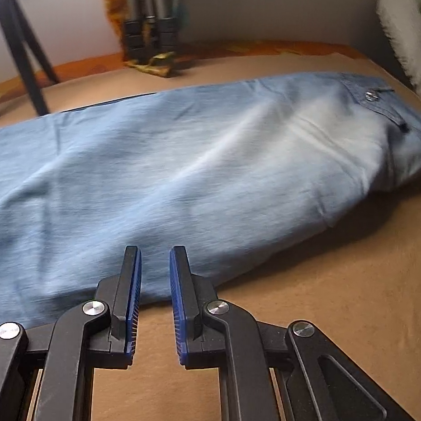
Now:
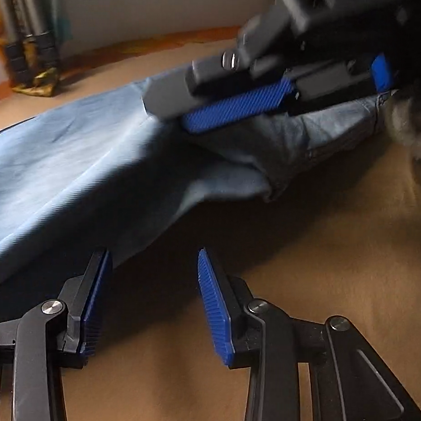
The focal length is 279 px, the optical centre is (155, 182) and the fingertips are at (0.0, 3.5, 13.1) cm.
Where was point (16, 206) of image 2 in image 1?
[142, 169]
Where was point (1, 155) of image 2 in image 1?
[127, 121]
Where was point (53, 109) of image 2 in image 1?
[173, 89]
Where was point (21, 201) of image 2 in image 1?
[147, 165]
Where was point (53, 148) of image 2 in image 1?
[175, 124]
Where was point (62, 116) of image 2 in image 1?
[182, 98]
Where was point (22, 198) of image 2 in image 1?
[147, 163]
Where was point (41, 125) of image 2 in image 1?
[163, 102]
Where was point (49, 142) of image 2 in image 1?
[171, 118]
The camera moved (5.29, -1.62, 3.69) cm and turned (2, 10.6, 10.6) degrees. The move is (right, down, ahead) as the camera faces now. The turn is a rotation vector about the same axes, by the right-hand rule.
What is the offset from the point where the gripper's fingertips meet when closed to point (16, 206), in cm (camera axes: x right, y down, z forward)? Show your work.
Match in image 1: (142, 169)
Lens distortion: too large to triangulate
Estimated depth: about 19.0 cm
Right of the camera: about -10.4 cm
Down from the camera: about 1.8 cm
From the fingertips = (right, down, depth) - fingertips = (-10.4, 1.8, 19.0) - (0.0, 3.5, 13.1) = (-10.4, -1.7, 5.9) cm
Is that point where the fingertips would close? no
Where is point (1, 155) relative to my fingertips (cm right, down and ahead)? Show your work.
Match in image 1: (127, 121)
Lens distortion: too large to triangulate
Estimated depth: about 22.8 cm
Right of the camera: about -14.2 cm
Down from the camera: about -2.5 cm
From the fingertips = (right, down, depth) - fingertips = (-14.2, -2.5, 22.8) - (0.0, 3.5, 13.1) = (-14.2, -6.0, 9.7) cm
Is that point where the fingertips would close? no
